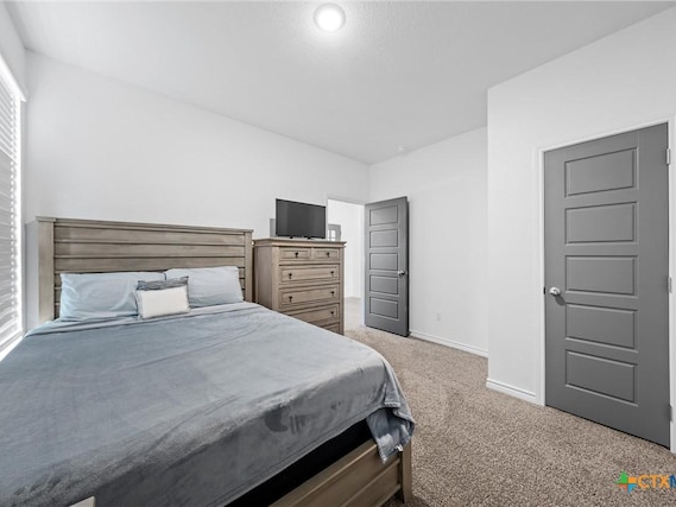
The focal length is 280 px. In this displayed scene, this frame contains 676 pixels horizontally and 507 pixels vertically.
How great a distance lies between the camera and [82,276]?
6.62 feet

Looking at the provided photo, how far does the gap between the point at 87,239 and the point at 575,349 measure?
3.87m

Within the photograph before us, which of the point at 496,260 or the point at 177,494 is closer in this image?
the point at 177,494

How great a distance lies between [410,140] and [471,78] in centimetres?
132

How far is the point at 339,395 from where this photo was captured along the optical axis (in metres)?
1.11

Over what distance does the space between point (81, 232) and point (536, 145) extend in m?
3.70

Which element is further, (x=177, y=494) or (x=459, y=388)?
(x=459, y=388)

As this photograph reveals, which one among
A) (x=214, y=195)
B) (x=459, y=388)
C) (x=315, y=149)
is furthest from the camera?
(x=315, y=149)

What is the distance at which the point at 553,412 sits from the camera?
7.01ft

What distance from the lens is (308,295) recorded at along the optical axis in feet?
10.4

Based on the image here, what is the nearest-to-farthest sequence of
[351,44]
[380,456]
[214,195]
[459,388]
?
[380,456]
[351,44]
[459,388]
[214,195]

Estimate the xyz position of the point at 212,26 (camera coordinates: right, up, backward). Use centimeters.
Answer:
(-85, 153, -188)

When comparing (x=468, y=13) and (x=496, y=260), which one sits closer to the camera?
(x=468, y=13)

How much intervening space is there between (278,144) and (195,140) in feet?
3.31

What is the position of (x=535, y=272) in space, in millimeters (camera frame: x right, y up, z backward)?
(1607, -154, -2289)

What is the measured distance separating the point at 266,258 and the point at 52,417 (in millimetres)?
2239

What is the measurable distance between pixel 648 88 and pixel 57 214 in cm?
434

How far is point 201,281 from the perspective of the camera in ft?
7.87

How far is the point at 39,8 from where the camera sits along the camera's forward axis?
1.77m

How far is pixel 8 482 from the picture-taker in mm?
585

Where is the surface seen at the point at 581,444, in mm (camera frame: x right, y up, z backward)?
(1541, -1209, -1778)

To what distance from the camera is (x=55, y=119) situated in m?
2.23

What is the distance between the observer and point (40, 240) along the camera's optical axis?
205cm
